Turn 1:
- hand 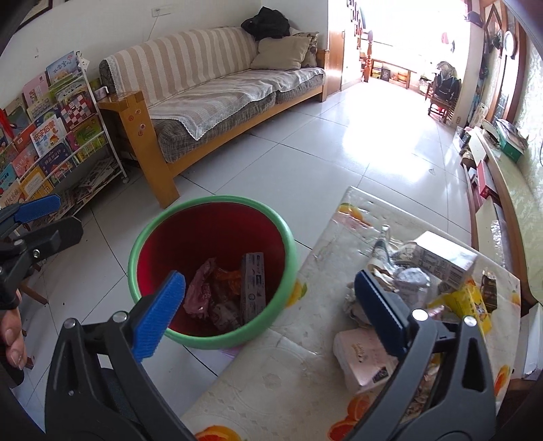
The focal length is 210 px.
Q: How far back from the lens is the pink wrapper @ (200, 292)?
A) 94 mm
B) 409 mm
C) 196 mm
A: B
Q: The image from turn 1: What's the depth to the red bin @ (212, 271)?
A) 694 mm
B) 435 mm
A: B
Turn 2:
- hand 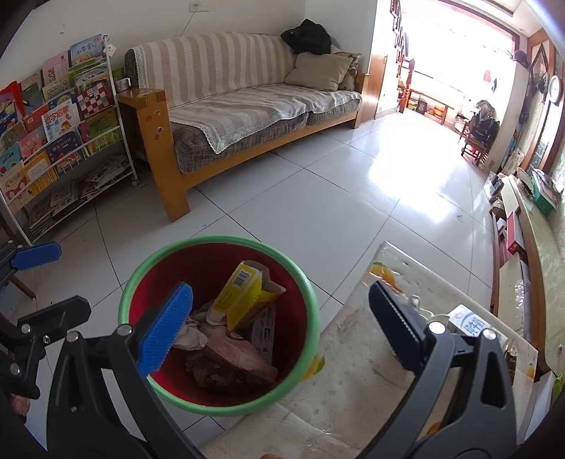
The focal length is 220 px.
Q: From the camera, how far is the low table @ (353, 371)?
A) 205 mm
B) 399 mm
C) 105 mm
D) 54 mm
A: A
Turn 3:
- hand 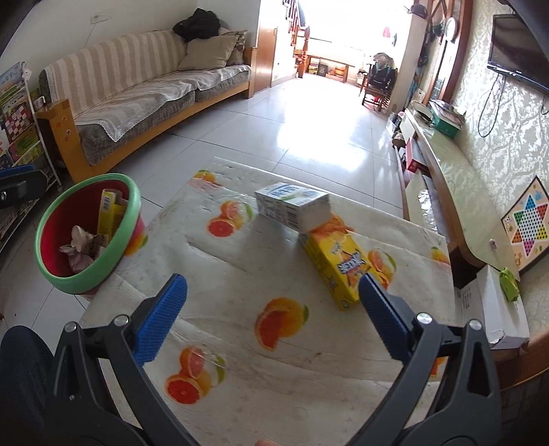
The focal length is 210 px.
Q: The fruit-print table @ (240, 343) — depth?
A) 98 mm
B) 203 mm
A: B
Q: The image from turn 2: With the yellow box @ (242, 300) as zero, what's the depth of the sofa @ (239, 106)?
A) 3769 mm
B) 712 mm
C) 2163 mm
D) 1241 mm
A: B
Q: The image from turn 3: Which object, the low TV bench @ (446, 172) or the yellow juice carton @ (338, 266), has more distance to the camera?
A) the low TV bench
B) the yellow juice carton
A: A
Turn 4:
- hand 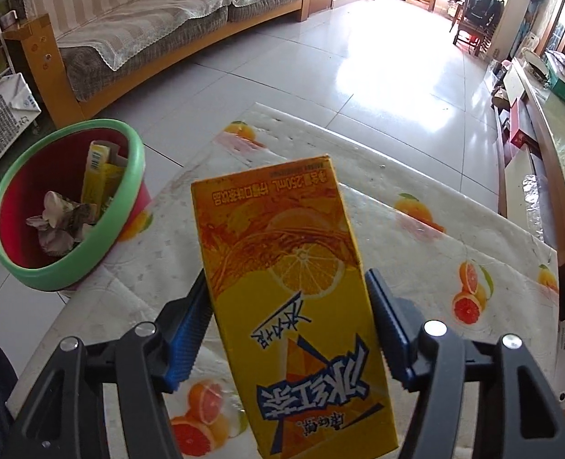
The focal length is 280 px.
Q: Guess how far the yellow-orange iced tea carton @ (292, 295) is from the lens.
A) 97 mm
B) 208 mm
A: A
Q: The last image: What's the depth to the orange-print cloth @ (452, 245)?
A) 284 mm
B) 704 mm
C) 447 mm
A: A
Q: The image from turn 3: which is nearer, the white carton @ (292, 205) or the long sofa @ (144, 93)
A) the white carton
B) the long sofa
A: A
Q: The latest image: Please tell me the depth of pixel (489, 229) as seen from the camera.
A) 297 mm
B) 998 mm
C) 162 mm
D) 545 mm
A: A
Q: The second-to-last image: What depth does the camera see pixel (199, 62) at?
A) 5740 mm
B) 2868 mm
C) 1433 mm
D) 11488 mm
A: C
